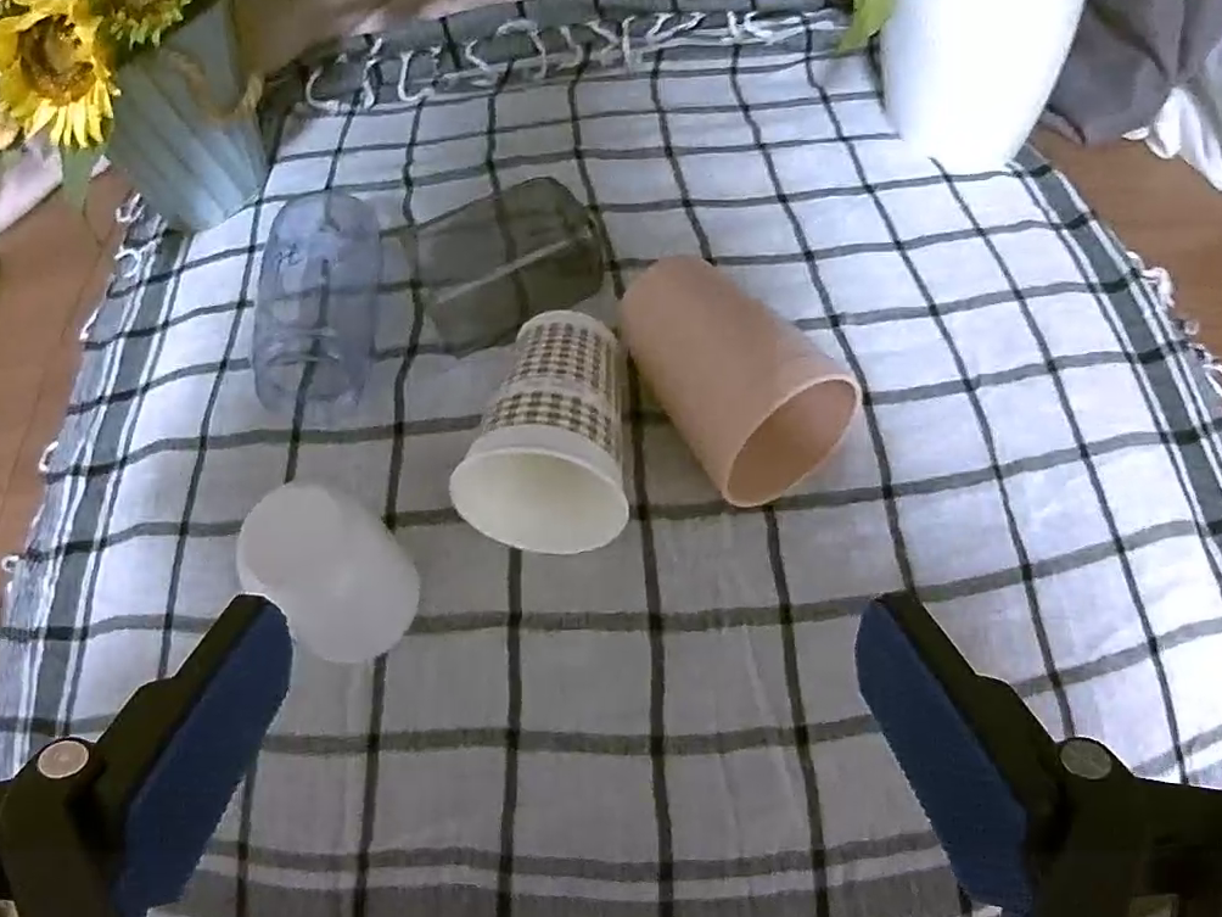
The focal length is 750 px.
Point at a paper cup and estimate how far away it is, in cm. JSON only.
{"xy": [544, 487], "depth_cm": 30.1}
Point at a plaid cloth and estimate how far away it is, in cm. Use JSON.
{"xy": [618, 761], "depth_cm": 26.9}
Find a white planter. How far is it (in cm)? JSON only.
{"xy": [970, 46], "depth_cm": 36.9}
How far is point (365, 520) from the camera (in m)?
0.292
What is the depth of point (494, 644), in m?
0.305
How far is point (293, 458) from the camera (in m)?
0.373
